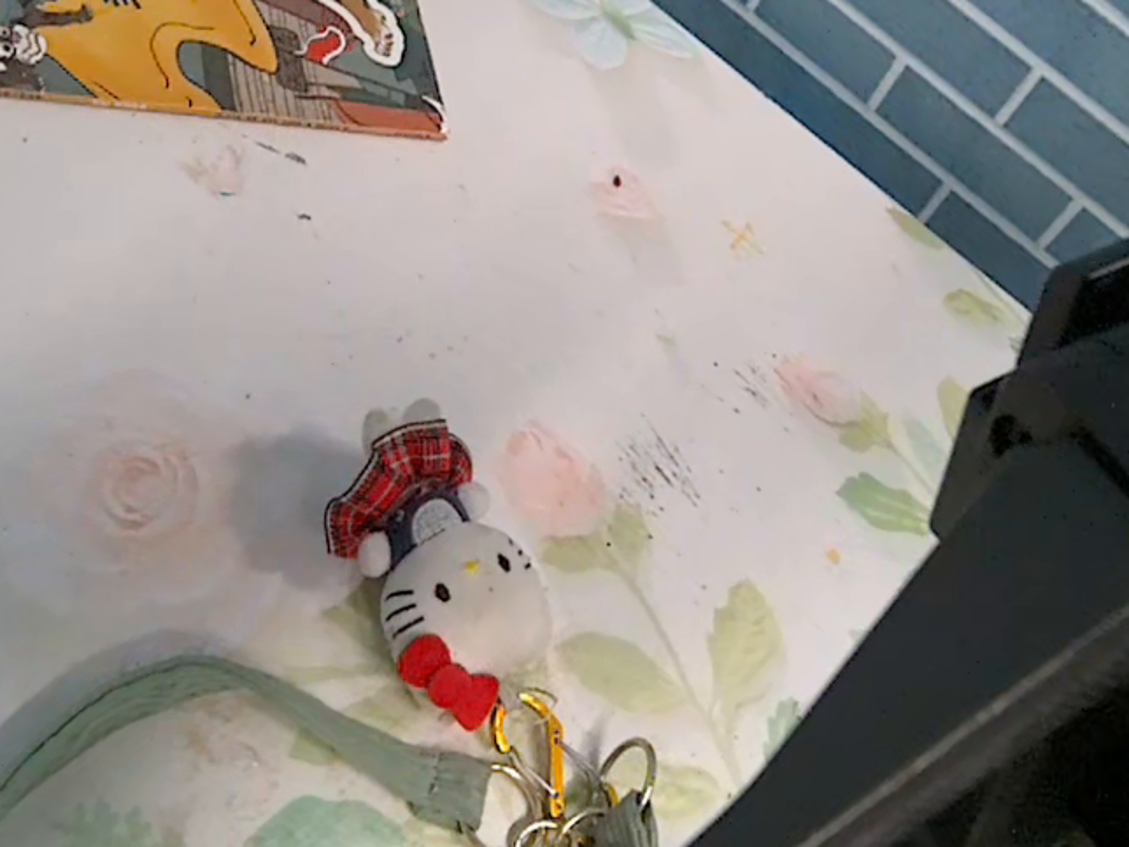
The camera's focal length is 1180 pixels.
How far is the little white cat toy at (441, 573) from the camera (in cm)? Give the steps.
Actual span ≈ 8.2 cm
Endpoints: (370, 446), (499, 675)
Span in pixels = √((499 − 370)² + (675 − 446)²) = 263 px
Depth = focal length × actual span / span in pixels = 1180 × 8.2 / 263 = 36.8 cm
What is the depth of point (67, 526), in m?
0.37
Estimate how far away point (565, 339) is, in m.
0.50
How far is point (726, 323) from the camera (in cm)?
55.2
